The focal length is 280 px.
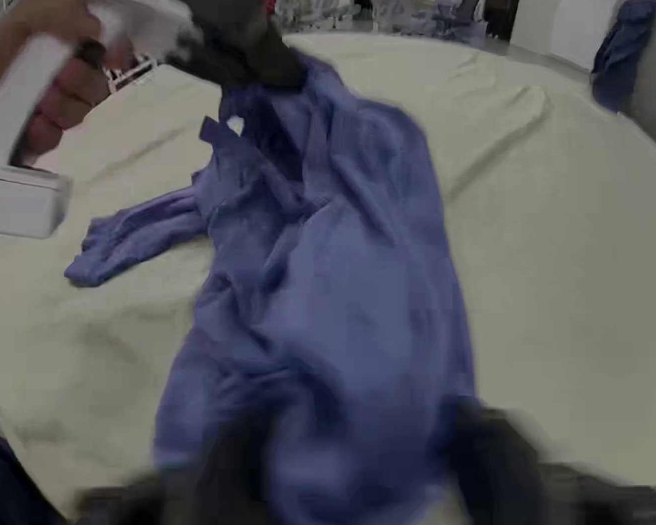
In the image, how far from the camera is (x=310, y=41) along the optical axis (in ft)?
2.429

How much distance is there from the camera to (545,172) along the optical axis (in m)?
0.258

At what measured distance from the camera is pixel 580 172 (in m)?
0.261

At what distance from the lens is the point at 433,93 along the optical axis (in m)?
0.398

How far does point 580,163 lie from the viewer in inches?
10.80

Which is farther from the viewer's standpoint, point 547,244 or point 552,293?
point 547,244

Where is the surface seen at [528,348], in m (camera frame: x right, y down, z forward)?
(0.129, 0.056, 0.146)

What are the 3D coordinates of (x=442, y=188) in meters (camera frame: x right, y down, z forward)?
(0.104, -0.070, 0.242)

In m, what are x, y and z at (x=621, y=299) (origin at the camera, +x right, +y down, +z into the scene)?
(0.252, 0.029, 0.151)

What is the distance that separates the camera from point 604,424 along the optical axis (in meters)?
0.101

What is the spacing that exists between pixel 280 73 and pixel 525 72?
35.94 inches

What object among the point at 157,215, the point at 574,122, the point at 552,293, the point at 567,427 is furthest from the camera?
the point at 574,122

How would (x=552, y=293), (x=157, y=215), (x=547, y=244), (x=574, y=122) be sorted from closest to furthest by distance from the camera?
(x=552, y=293) → (x=547, y=244) → (x=157, y=215) → (x=574, y=122)

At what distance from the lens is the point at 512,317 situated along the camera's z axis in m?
0.161

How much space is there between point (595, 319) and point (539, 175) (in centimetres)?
18.6

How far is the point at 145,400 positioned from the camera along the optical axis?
152 mm

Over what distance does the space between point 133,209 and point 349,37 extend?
2.971ft

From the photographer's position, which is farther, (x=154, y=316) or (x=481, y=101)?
(x=481, y=101)

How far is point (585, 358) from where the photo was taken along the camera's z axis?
132 millimetres

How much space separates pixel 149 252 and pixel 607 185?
0.544 m

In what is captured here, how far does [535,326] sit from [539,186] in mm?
179

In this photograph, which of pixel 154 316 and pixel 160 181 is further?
pixel 160 181

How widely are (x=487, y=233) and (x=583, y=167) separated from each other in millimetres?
254
